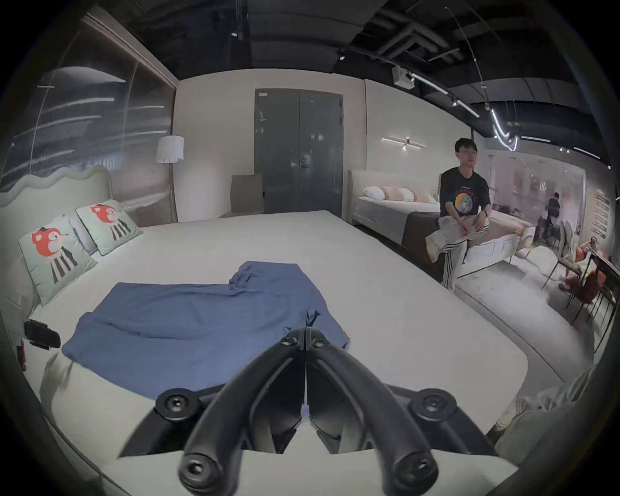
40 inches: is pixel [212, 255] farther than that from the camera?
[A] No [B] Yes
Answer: [A] No
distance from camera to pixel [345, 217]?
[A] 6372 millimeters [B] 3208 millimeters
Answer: [B] 3208 millimeters
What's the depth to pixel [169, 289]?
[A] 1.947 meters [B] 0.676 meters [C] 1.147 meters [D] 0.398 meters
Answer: [D] 0.398 meters
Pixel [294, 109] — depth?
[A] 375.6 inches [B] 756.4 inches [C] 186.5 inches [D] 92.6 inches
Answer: [D] 92.6 inches
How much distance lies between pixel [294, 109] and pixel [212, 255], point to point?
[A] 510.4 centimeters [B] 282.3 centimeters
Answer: [B] 282.3 centimeters
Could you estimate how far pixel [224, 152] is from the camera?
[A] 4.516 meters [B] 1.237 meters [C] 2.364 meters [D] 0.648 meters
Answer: [C] 2.364 meters
